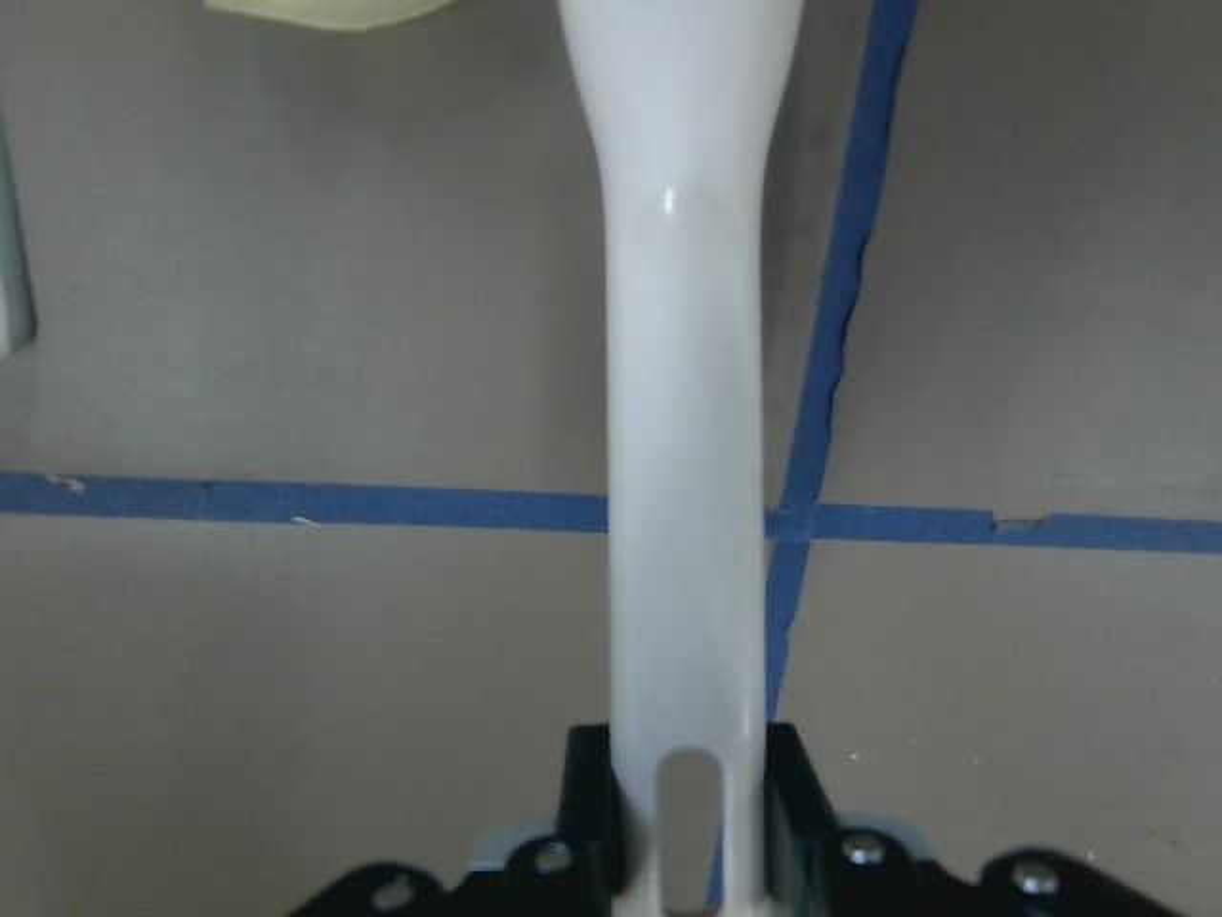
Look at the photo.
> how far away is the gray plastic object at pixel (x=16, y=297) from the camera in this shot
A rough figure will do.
0.18 m.
